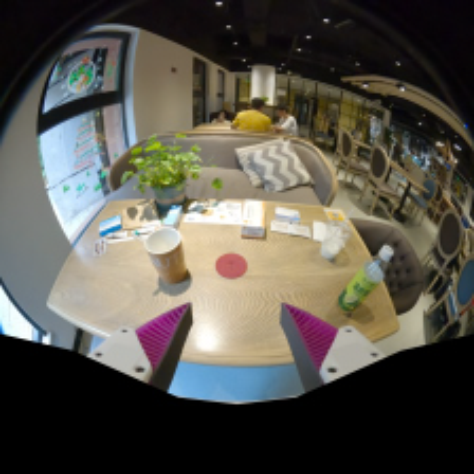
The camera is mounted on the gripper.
The tall paper cup at pixel (168, 240) is how far from the white cap at pixel (386, 252)? 500 millimetres
Estimate the actual length of the tall paper cup at pixel (168, 240). 140 millimetres
i need the depth for the red disc at pixel (229, 265) 518 millimetres
I need the actual distance from the leafy green plant at pixel (159, 166) to the bottle at pixel (373, 271), not the on-screen one. 693 millimetres
